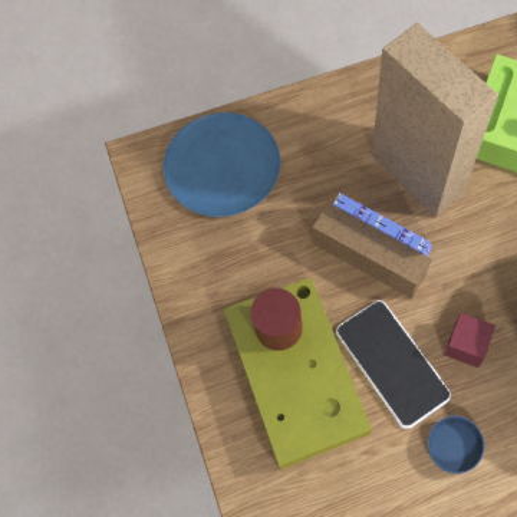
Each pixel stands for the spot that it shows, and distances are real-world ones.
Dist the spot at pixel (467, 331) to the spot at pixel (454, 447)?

Around 130 mm.

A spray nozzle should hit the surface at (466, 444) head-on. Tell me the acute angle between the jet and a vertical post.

Around 0°.

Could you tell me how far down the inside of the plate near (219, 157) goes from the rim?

Around 8 mm.

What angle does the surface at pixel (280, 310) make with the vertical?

Around 90°.

